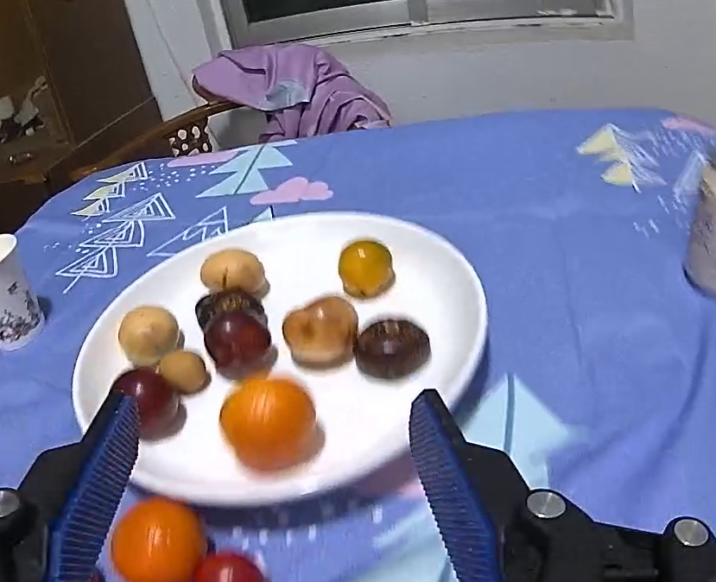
Judging by depth only, is the spot at [383, 480] nearer to the viewer than the loose orange mandarin @ [157, 542]?
no

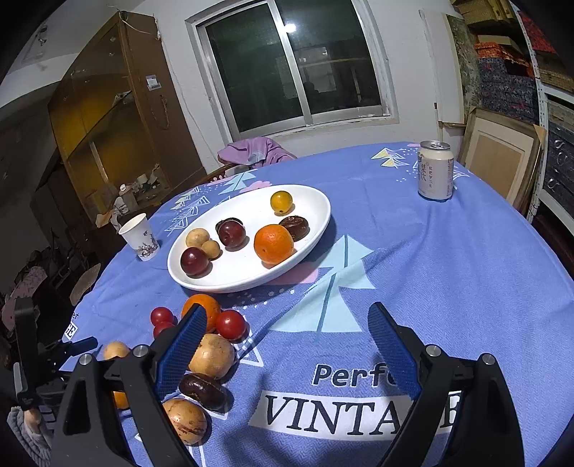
Judging by depth only, is the paper cup @ [140, 237] nearer to the viewer than the spot at [194, 172]?
yes

